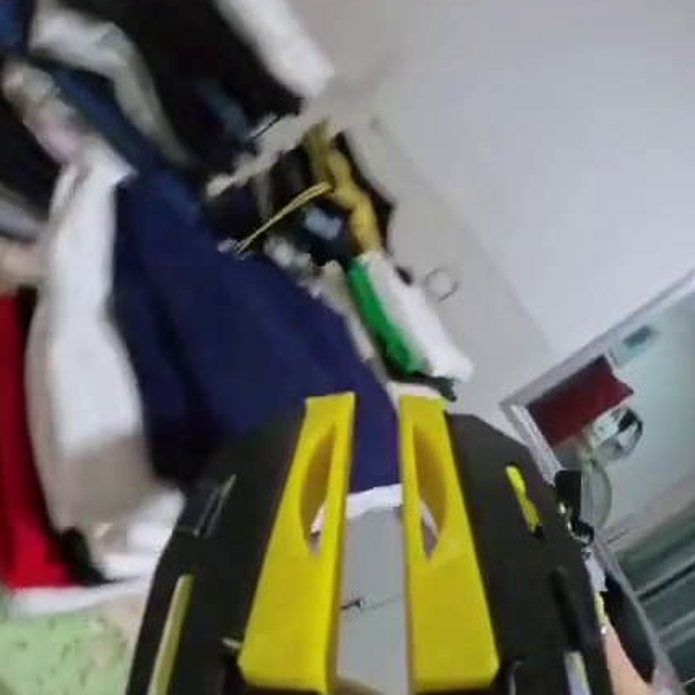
Seen from the camera, which is farther off, the point at (486, 580) or the point at (423, 358)?
Answer:
the point at (423, 358)
closer one? the point at (403, 85) / the point at (583, 400)
Answer:
the point at (403, 85)
What's the camera depth reading for the point at (20, 145)?
Answer:
42.5 centimetres
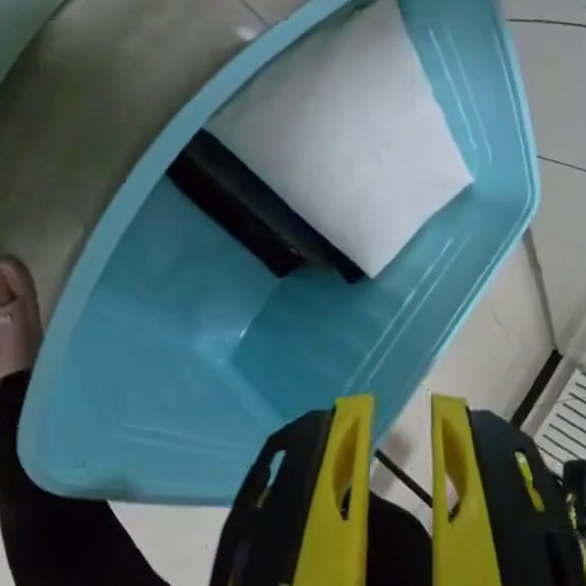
Seen from the camera, which is farther off, the point at (301, 390) or the point at (253, 326)?
Answer:
the point at (253, 326)
closer one? the point at (432, 104) / the point at (422, 243)
Answer:
the point at (432, 104)
What's the camera depth reading for the point at (465, 540)?
Answer:
5.5 centimetres
